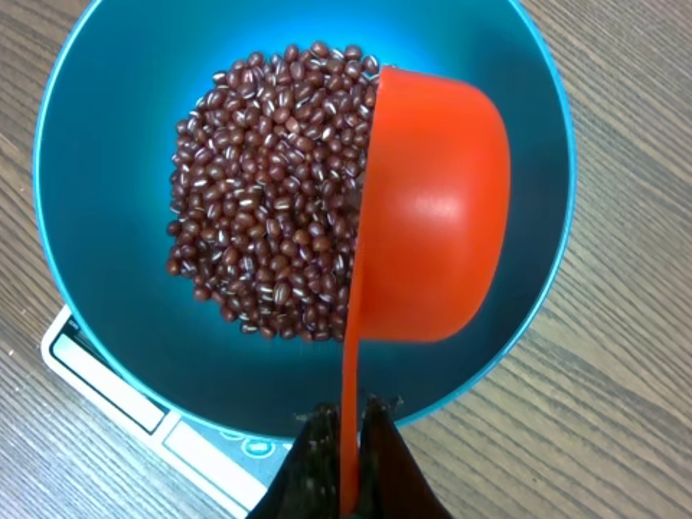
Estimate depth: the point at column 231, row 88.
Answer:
I'd estimate 7.6 in.
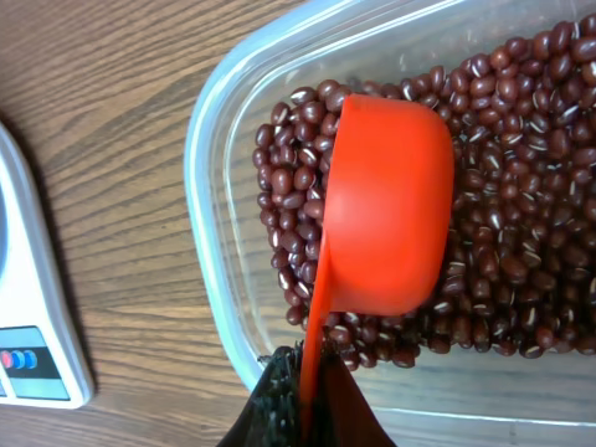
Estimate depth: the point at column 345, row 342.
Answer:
I'd estimate 5.2 in.
